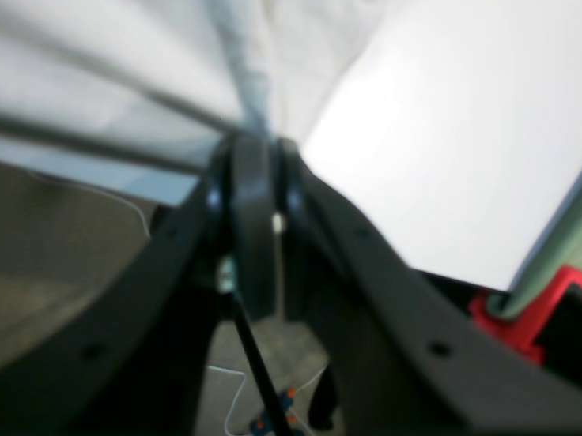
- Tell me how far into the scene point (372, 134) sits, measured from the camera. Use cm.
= 12.9
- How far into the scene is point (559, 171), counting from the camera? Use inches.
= 6.1
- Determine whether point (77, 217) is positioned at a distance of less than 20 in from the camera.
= No
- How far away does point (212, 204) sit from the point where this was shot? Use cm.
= 9.5
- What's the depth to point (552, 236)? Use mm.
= 172
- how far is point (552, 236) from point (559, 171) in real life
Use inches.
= 1.1
